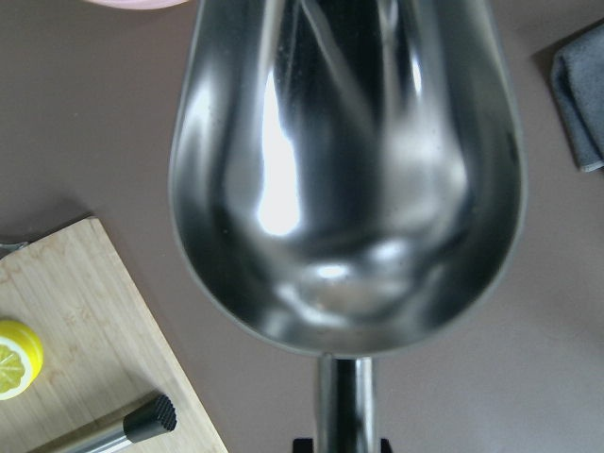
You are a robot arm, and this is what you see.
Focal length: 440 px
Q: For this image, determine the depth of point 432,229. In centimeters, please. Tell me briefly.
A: From the viewpoint of this photo, point 432,229 is 14.6 centimeters away.
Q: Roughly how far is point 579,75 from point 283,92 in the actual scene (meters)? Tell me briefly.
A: The distance separating point 579,75 and point 283,92 is roughly 0.342 meters.
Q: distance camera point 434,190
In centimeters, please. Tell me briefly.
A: Seen from the camera, point 434,190 lies at a depth of 14.7 centimeters.
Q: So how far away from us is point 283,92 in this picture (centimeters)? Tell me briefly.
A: Relative to the camera, point 283,92 sits at a depth of 14.9 centimeters.
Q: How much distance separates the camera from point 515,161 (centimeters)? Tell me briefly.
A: The depth of point 515,161 is 15.8 centimeters.
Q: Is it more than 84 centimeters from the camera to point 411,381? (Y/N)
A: N
